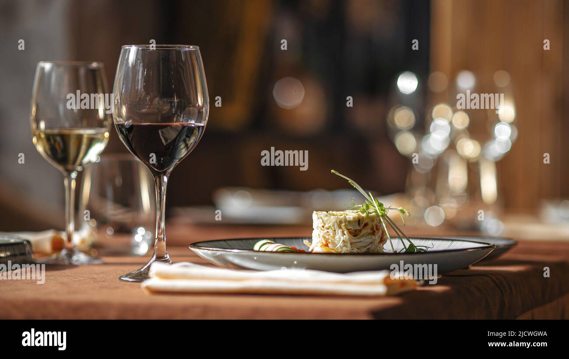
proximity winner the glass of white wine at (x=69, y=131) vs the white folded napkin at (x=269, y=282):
The white folded napkin
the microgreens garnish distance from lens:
38.9 inches
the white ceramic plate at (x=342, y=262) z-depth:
35.5 inches
